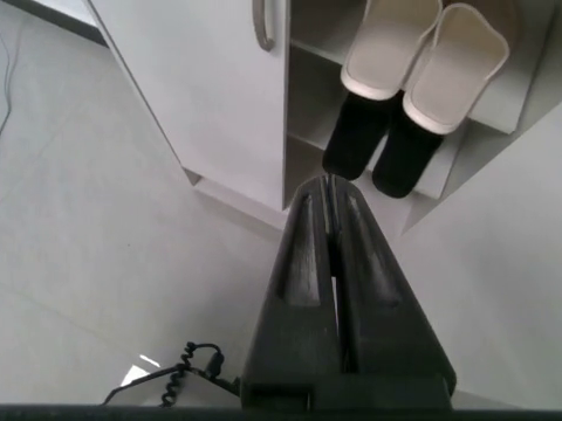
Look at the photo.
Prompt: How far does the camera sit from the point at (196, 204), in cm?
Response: 105.9 centimeters

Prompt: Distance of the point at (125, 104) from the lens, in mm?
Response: 1175 millimeters

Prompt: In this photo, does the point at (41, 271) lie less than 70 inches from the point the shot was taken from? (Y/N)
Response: Y

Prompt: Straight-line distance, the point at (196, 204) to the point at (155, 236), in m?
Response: 0.142 meters

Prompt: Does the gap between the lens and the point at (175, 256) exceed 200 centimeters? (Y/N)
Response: N

